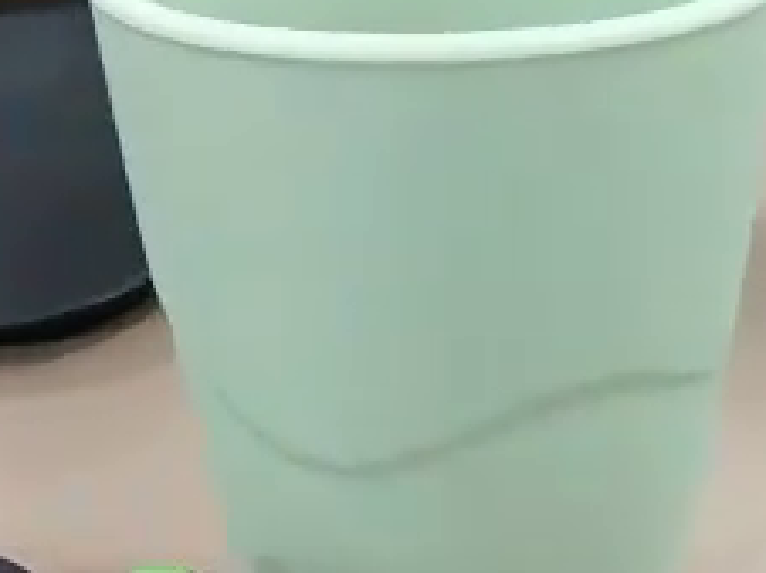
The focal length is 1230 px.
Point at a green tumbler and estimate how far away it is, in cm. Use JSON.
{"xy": [445, 333], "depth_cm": 12.5}
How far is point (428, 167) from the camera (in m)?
0.115
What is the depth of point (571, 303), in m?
0.128
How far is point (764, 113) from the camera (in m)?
0.140
